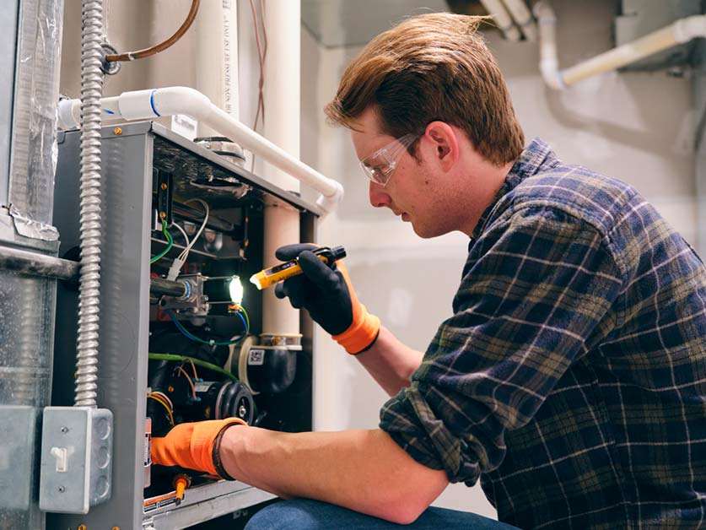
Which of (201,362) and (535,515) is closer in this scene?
(535,515)

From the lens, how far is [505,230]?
0.84 m

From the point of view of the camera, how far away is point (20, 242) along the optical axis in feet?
2.57

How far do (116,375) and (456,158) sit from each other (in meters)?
0.58

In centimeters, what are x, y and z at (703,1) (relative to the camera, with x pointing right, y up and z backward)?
(106, 80, -203)

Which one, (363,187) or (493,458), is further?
(363,187)

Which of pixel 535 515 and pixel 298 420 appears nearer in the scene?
pixel 535 515

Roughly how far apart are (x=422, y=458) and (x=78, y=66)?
3.15 ft

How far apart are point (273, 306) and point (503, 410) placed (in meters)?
0.68

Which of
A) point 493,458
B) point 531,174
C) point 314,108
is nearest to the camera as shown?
point 493,458

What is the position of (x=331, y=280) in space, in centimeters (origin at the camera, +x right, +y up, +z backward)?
(-4, -3, -120)

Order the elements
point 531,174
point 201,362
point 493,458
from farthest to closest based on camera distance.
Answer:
point 201,362
point 531,174
point 493,458

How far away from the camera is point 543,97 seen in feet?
7.62

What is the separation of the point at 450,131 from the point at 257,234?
1.82 ft

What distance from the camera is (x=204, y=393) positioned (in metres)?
1.15

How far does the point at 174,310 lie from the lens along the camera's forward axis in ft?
3.79

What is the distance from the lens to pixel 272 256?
1.38m

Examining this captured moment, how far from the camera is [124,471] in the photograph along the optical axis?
85 cm

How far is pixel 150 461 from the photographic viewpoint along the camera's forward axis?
978 mm

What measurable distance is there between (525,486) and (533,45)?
72.4 inches

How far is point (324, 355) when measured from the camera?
234 cm

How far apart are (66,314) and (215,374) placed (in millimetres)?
439

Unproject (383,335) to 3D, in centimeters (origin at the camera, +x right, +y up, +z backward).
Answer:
(6, -15, -139)
